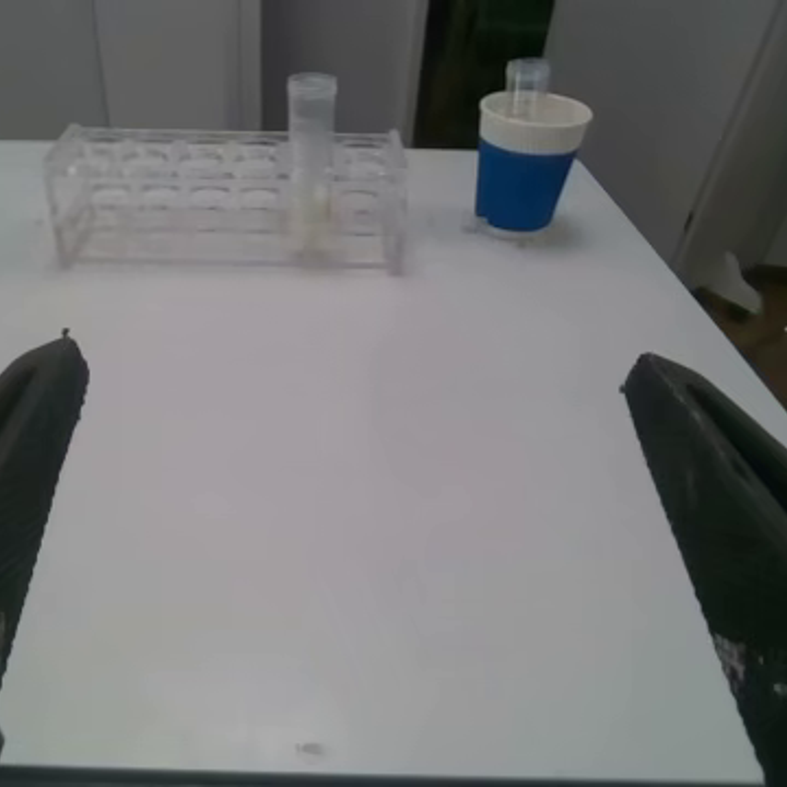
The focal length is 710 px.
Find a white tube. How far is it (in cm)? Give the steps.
Location: (311, 162)
Opposite edges: (312, 73), (312, 252)
Apparent size = 252 - 73 = 179 px
Actual size: about 11.5 cm
Depth = focal length * actual size / apparent size = 710 * 11.5 / 179 = 45.6 cm
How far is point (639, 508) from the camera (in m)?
0.330
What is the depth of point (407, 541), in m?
0.314
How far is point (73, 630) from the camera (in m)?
0.277
